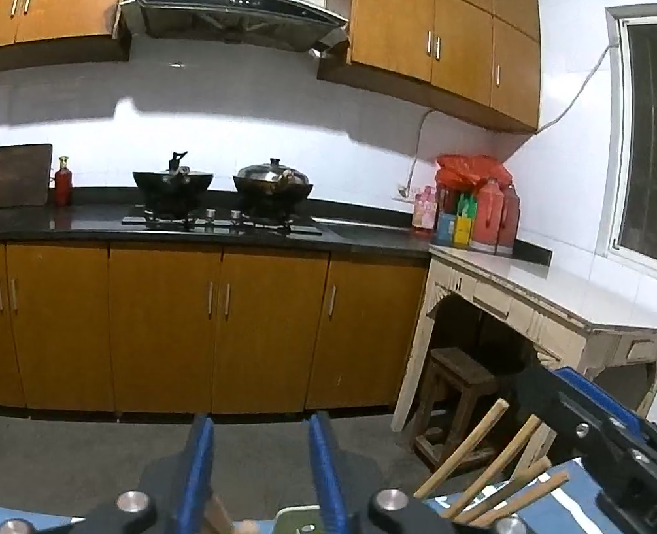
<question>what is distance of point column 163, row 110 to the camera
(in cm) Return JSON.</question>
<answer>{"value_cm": 163.2}</answer>
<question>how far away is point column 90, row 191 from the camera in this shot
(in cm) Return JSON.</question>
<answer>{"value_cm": 157.3}</answer>
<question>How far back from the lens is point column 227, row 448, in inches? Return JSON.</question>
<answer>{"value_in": 52.7}</answer>
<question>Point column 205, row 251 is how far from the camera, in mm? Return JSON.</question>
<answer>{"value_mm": 1290}</answer>
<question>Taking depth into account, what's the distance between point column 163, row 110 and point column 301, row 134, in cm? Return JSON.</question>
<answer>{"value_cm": 66.3}</answer>
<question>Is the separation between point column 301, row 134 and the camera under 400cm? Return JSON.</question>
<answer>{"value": true}</answer>
